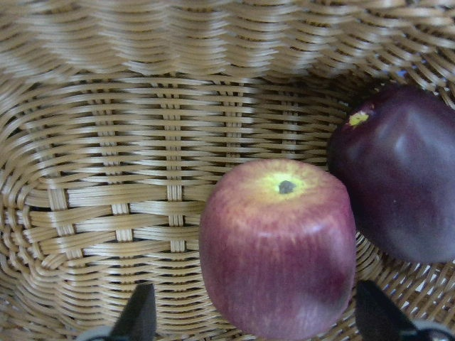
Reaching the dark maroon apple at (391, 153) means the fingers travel 2.5 inches to the right, 2.7 inches up and 0.1 inches back.
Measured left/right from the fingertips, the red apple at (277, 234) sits 0.3 inches to the right.
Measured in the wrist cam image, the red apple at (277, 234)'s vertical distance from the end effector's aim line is 1.4 inches up.
